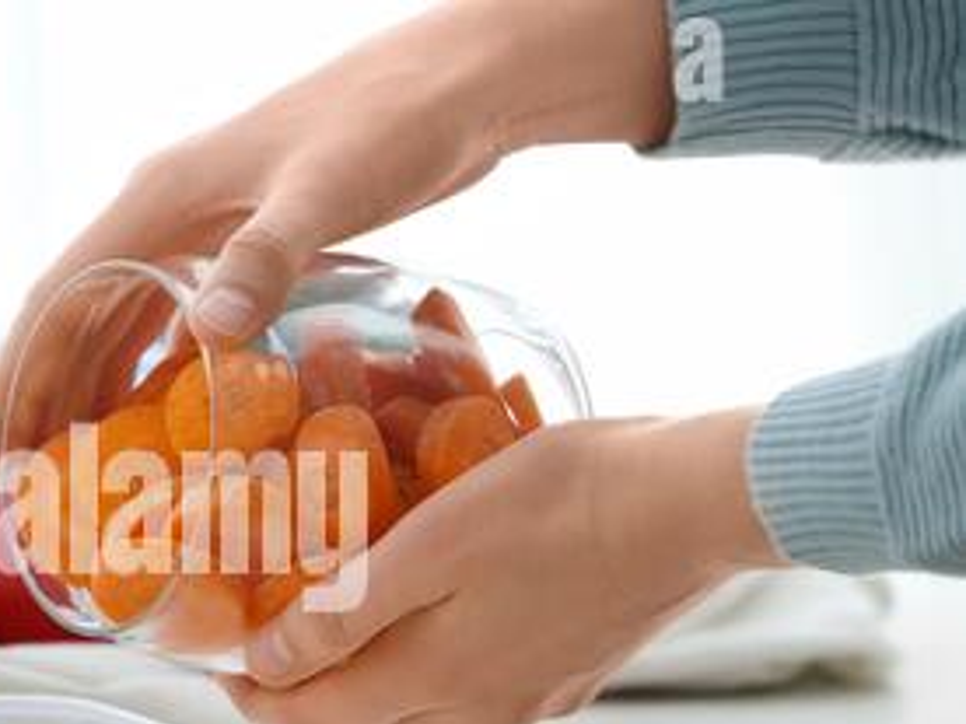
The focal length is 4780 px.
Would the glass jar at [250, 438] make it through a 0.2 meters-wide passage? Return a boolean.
True
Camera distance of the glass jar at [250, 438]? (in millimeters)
Around 1273 millimeters.
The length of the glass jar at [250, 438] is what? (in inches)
Best guess, 6.3 inches.
